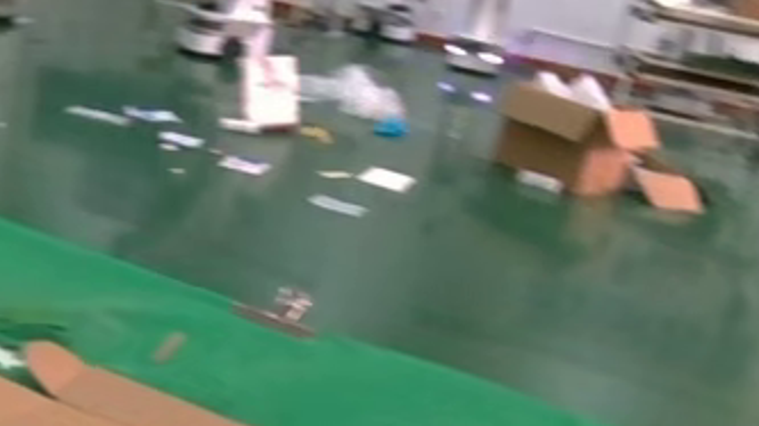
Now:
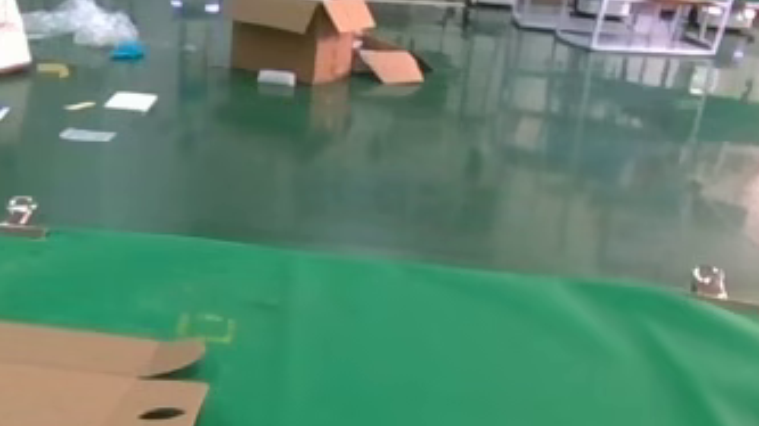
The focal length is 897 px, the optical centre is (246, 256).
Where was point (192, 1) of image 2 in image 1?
[463, 87]
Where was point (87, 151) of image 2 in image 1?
[332, 220]
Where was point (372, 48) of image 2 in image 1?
[649, 169]
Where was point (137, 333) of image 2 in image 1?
out of view
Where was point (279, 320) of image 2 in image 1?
out of view
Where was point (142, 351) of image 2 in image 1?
out of view
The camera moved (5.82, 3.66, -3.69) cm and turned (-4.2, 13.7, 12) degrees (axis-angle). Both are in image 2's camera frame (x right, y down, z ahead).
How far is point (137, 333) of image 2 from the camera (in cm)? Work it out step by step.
Same point in image 1: out of view, so can't triangulate
Depth by eye ≈ 61.7 cm
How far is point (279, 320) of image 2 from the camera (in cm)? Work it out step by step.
Same point in image 1: out of view, so can't triangulate
Depth by eye ≈ 64.5 cm
